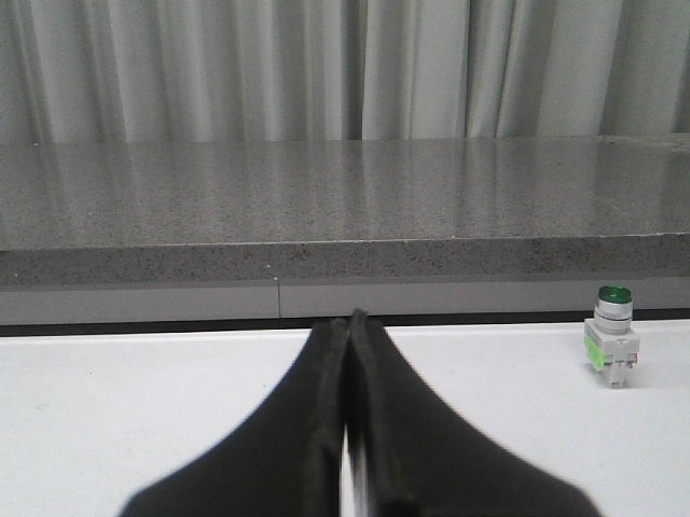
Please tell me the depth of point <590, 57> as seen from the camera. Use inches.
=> 43.1 in
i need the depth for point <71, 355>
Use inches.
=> 20.0 in
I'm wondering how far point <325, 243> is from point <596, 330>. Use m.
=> 0.251 m
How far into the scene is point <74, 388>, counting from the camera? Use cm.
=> 46.0 cm
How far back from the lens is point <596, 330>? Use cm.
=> 44.4 cm
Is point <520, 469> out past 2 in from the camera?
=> yes
